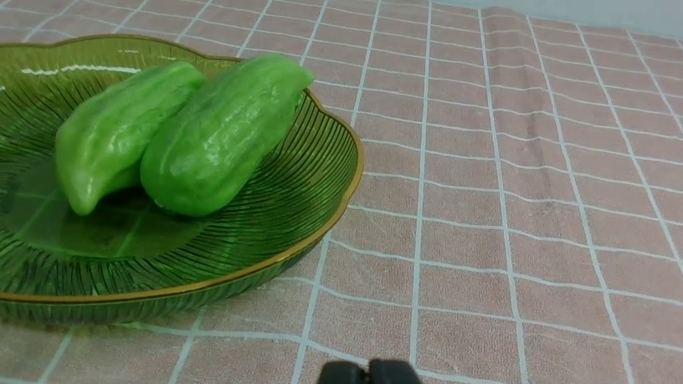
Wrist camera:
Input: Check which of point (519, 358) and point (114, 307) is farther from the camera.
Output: point (519, 358)
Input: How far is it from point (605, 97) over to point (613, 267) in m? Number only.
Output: 0.234
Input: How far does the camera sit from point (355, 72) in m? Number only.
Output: 0.590
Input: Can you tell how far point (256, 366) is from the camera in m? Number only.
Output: 0.315
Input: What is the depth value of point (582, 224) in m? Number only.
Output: 0.445
